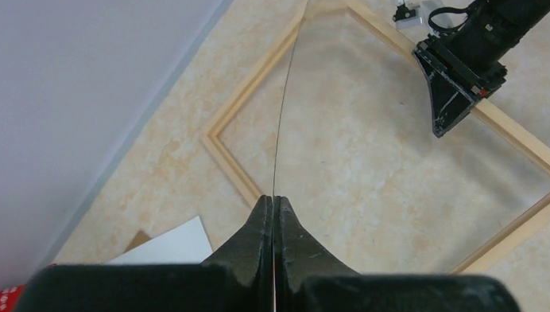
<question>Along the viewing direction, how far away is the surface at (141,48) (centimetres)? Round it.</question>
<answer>62 cm</answer>
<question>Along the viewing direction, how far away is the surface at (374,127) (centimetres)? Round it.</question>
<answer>55 cm</answer>
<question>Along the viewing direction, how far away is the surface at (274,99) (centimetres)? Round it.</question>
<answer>62 cm</answer>
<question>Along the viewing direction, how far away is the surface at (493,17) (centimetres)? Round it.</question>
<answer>36 cm</answer>
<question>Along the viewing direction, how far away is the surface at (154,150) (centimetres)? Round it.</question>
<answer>66 cm</answer>
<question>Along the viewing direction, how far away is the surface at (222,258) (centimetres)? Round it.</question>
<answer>8 cm</answer>
